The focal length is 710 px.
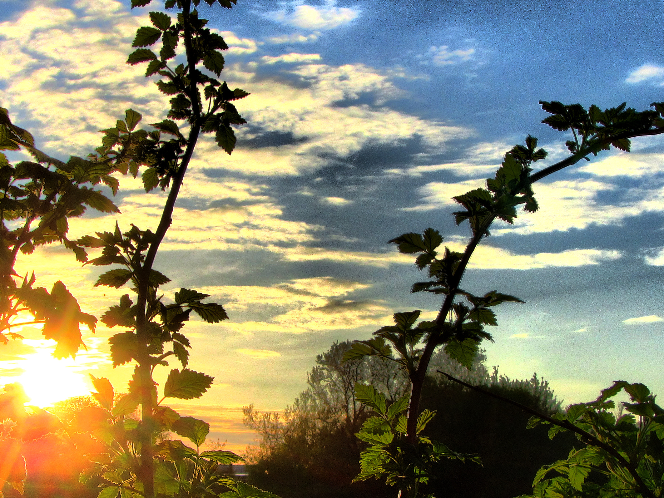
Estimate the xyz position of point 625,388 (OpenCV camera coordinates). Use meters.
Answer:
(0.71, 0.34, 1.76)

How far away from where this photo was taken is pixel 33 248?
1639 mm

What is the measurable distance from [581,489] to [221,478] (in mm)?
931

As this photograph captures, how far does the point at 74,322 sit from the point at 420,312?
0.76 meters

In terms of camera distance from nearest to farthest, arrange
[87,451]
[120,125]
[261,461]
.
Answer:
[87,451]
[120,125]
[261,461]

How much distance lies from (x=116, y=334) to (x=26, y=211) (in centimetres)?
41

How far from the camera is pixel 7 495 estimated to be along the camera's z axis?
5.99 feet

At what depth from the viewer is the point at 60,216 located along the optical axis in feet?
5.42

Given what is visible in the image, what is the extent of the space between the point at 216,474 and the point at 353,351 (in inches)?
17.9

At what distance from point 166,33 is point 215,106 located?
22cm

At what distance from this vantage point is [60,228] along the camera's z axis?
166 centimetres

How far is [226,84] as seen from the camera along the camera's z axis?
1.75m

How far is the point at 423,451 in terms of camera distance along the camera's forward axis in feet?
5.19

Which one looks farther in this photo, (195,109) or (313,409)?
(313,409)

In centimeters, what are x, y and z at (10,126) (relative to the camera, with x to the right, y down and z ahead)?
(-79, -30, 170)

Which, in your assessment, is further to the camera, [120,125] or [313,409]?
[313,409]

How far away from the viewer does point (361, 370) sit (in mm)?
19105

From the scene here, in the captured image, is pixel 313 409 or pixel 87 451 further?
pixel 313 409

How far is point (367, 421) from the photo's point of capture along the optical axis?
5.71 feet

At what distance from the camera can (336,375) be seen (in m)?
21.4

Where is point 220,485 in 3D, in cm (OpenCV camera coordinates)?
(-27, 57, 167)

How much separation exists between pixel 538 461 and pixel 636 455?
2022cm

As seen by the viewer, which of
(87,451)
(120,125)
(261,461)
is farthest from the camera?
(261,461)
